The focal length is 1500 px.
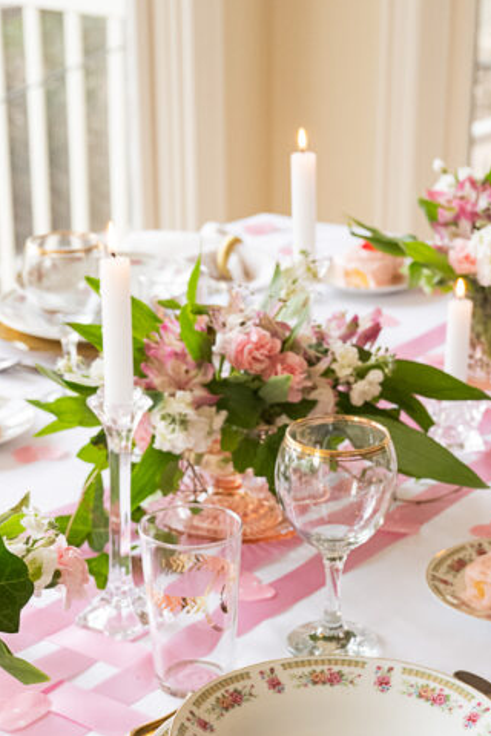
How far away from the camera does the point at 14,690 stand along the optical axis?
1045 millimetres

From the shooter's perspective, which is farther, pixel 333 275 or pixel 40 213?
pixel 40 213

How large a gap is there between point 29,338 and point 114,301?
2.02ft

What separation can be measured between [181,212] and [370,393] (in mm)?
2142

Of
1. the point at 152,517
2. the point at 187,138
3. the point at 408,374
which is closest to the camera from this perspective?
the point at 152,517

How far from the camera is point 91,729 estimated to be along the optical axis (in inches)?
39.4

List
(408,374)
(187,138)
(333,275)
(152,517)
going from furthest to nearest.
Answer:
(187,138) → (333,275) → (408,374) → (152,517)

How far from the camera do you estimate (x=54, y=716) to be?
3.33ft

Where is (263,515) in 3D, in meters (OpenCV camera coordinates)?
(0.02, 0.13, 1.31)

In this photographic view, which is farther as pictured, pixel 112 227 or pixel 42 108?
pixel 42 108

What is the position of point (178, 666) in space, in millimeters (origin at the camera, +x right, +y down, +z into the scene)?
(-47, 210, 1039)

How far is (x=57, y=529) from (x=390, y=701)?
0.25 m

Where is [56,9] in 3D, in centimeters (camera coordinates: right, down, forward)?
(-41, -76, 331)

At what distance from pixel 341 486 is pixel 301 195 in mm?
560

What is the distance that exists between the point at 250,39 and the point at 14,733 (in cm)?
257

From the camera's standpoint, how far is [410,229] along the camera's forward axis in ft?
10.8

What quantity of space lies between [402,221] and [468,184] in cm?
174

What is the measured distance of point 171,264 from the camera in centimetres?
184

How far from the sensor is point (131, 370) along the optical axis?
1.13 metres

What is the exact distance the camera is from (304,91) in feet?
11.2

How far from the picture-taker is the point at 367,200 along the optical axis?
134 inches

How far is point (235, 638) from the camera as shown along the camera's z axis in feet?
3.45

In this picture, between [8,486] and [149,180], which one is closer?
[8,486]
